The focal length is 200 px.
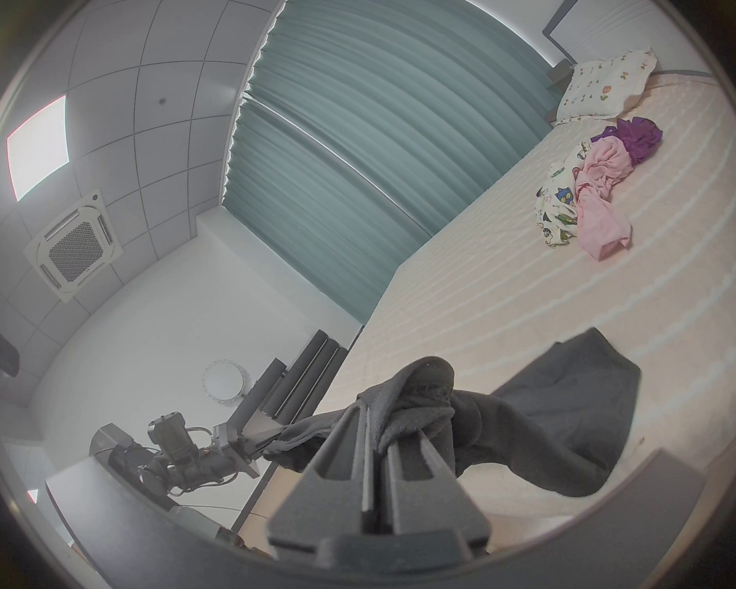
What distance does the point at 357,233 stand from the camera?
209.7cm

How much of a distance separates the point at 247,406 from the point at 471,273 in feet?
7.303

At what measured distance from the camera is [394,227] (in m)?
1.887

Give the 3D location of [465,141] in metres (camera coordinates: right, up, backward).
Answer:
(0.719, 1.130, -1.207)

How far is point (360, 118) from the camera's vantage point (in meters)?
1.352

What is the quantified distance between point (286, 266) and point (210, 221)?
51.02 inches

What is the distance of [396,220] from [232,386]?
8.114ft

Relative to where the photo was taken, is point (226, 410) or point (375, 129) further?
point (226, 410)

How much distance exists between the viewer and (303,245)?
2477 millimetres

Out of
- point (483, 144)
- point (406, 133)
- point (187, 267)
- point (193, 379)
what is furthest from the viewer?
point (187, 267)

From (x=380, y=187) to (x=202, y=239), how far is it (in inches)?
103.60

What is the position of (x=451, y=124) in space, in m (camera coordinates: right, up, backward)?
(0.605, 1.244, -1.169)

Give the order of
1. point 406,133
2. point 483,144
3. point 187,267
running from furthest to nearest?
point 187,267 > point 406,133 > point 483,144

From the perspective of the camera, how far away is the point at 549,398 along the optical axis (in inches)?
6.95

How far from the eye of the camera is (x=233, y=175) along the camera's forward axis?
2.160 metres

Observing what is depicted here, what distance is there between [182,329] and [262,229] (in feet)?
5.341

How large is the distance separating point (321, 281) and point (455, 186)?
201.0 centimetres

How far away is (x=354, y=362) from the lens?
3.073ft

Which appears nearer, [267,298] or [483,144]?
[483,144]

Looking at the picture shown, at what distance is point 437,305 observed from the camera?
2.203ft

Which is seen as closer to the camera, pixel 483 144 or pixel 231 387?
pixel 483 144

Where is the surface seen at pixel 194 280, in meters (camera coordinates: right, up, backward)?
(-2.265, 0.188, -2.179)

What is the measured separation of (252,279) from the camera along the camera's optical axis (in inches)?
97.86
